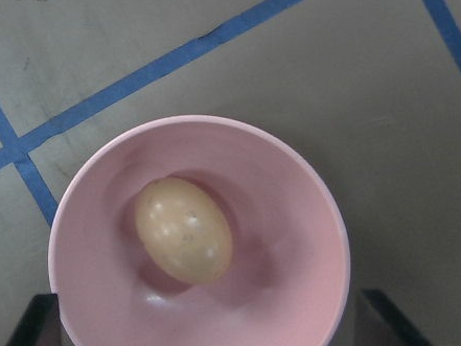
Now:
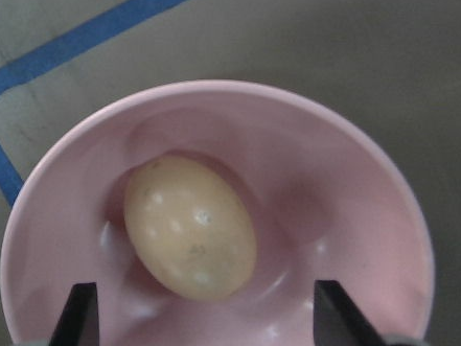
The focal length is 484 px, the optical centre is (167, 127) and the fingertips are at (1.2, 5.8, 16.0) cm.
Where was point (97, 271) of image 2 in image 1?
[117, 271]
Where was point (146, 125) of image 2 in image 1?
[147, 154]
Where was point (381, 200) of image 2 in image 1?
[311, 199]
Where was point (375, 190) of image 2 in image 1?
[306, 192]
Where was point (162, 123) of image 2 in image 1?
[158, 152]
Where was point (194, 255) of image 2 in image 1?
[187, 247]
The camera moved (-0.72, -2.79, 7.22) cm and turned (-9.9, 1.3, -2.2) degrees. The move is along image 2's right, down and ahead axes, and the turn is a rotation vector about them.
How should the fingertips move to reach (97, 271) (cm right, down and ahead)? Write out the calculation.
Same point in image 1: (117, 271)
Lens distortion: small
Without the rotation = (117, 271) rotated by (9.9, -1.3, 2.2) degrees = (104, 182)
Shift in y = 182 − 271 = -89 px
Pixels from centre = 182 − 127 = 55 px
Depth = (focal length × move down − pixels from centre × move ahead) ÷ shift = (484 × (-2.79) − 55 × 7.22) ÷ (-89) = (-1350.36 − 397.1) ÷ (-89) = -1747.46 ÷ (-89) = 19.6 cm
Right of the camera = (x − centre x) × depth ÷ focal length = (97 − 167) × 19.6 ÷ 484 = -2.8 cm
Down from the camera = (y − centre y) × depth ÷ focal length = (271 − 127) × 19.6 ÷ 484 = 5.8 cm
Offset = (right, down, depth) − fingertips = (-2.8, 5.8, 19.6) − (1.2, 5.8, 16.0) = (-4.0, 0.0, 3.6) cm
If I closed now, would that point be between the fingertips? no
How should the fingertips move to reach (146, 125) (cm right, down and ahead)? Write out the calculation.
Same point in image 1: (147, 154)
Lens distortion: small
Without the rotation = (147, 154) rotated by (9.9, -1.3, 2.2) degrees = (136, 69)
Shift in y = 69 − 125 = -56 px
Pixels from centre = 69 − 127 = -58 px
Depth = (focal length × move down − pixels from centre × move ahead) ÷ shift = (484 × (-2.79) − (-58) × 7.22) ÷ (-56) = (-1350.36 − (-418.76)) ÷ (-56) = -931.6 ÷ (-56) = 16.6 cm
Right of the camera = (x − centre x) × depth ÷ focal length = (146 − 167) × 16.6 ÷ 484 = -0.7 cm
Down from the camera = (y − centre y) × depth ÷ focal length = (125 − 127) × 16.6 ÷ 484 = -0.1 cm
Offset = (right, down, depth) − fingertips = (-0.7, -0.1, 16.6) − (1.2, 5.8, 16.0) = (-1.9, -5.9, 0.6) cm
If I closed now, would that point be between the fingertips? no
